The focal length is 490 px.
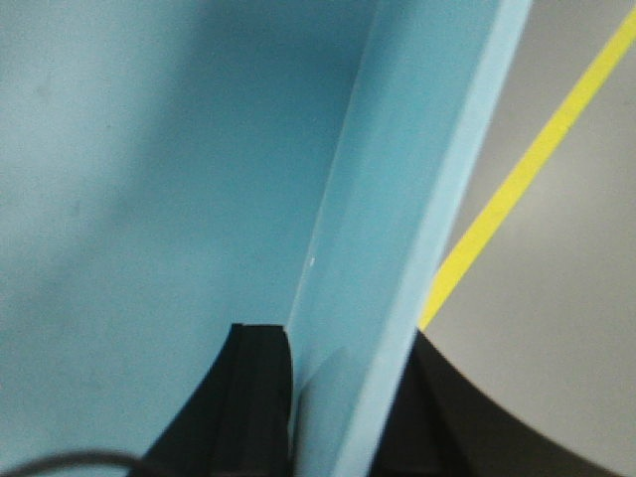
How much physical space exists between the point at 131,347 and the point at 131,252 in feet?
0.112

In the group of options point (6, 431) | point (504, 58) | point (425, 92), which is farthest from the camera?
point (6, 431)

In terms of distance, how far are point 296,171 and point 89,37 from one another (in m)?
0.089

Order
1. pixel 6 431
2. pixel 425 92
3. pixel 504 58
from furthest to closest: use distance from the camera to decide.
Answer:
pixel 6 431
pixel 425 92
pixel 504 58

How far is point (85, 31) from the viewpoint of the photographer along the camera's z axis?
0.179 metres

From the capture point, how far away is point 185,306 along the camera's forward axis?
182 millimetres

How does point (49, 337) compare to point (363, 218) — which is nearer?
point (363, 218)

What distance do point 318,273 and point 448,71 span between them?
0.094m

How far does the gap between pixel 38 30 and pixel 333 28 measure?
0.107 metres

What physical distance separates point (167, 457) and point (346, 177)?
0.113 metres

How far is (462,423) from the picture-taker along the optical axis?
0.072 metres

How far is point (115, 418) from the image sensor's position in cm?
18.1

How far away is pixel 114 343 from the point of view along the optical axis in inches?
6.98

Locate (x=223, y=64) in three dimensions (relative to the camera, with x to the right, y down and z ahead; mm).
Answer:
(-35, -59, 184)

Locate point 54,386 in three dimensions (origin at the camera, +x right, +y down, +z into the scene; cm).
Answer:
(-9.4, 5.9, 17.7)

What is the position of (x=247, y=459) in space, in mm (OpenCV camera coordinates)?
(-10, 34, 70)

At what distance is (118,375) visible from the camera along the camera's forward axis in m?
0.179

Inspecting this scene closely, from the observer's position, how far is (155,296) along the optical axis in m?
0.178

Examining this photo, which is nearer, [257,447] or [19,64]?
[257,447]

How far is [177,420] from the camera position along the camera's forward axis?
7.9 cm

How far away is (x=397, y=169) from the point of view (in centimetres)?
10.5

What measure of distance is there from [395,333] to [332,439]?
0.064 feet
